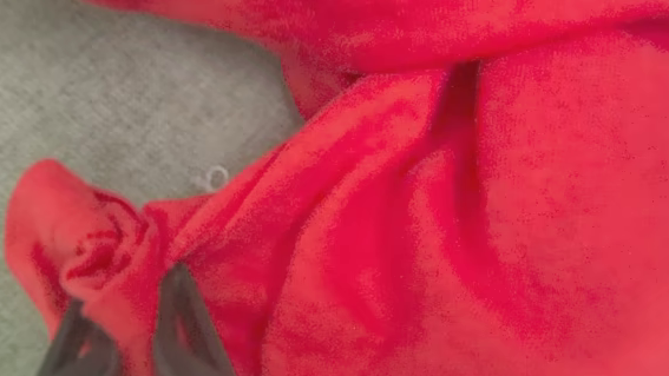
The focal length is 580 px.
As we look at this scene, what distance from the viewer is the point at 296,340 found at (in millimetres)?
100

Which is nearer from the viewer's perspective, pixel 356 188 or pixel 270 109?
pixel 356 188

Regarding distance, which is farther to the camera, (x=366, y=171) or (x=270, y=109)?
(x=270, y=109)

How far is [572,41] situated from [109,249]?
0.264 ft

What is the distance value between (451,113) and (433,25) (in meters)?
0.018

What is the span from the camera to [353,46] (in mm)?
104

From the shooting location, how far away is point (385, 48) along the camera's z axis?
10.4 cm

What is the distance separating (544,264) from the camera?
10.0 centimetres

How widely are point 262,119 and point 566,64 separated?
0.186 feet

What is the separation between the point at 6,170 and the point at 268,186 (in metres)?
0.057

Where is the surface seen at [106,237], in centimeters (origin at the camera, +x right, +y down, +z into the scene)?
(-3.8, 0.8, 9.2)

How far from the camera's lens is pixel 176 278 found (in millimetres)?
93

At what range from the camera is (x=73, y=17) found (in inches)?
4.80

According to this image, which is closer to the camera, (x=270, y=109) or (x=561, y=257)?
(x=561, y=257)

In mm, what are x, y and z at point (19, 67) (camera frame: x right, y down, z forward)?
(-67, -27, 116)

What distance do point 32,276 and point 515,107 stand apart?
0.287 feet

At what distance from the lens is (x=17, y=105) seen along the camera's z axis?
0.114 m

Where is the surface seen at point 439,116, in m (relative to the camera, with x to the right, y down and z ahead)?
(0.017, -0.012, 0.111)

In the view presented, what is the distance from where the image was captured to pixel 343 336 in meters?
0.099

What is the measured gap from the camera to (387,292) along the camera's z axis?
10.2 centimetres

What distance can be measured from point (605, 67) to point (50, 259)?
96 millimetres
